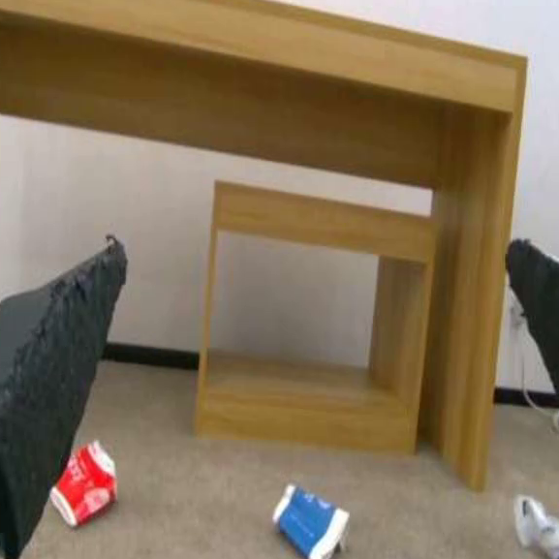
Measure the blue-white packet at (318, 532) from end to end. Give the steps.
Physical size ≈ 12.5 cm
Edges: (275, 510), (343, 545)
Size in the image = √((343 - 275)² + (545 - 510)²) = 76 px
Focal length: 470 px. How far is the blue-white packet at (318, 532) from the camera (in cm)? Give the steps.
Distance = focal length · physical size / size in the image = 470 · 12.5 / 76 = 77.3 cm
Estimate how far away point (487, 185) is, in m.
1.156
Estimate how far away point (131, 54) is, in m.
1.281
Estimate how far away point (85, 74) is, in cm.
127.7
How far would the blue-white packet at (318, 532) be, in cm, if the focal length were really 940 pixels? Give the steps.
Distance = focal length · physical size / size in the image = 940 · 12.5 / 76 = 154.6 cm
